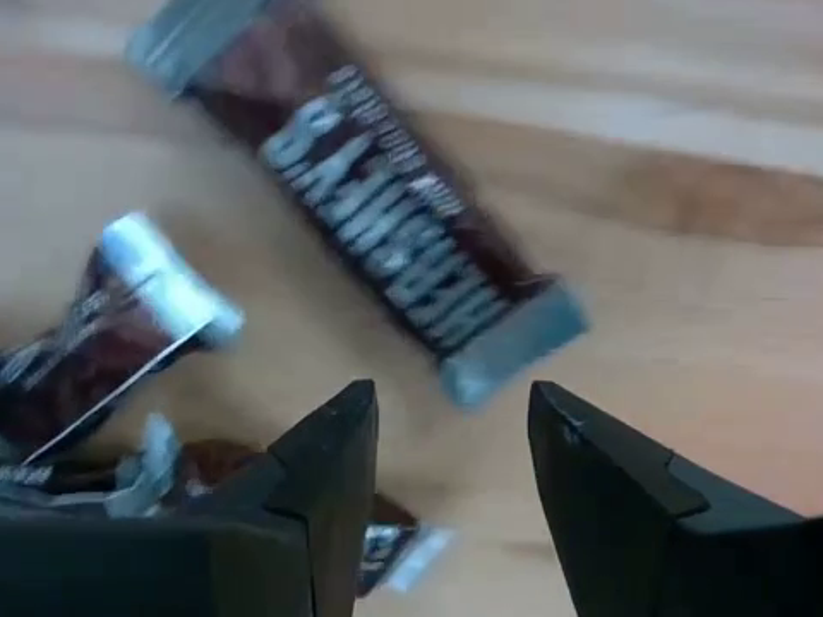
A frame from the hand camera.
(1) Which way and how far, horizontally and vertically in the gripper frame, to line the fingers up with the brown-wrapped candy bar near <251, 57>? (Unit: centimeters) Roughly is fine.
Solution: The gripper should go 4 cm to the left and 6 cm up.
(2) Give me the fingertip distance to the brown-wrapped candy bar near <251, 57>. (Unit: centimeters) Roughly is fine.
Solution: Something like 7 cm.
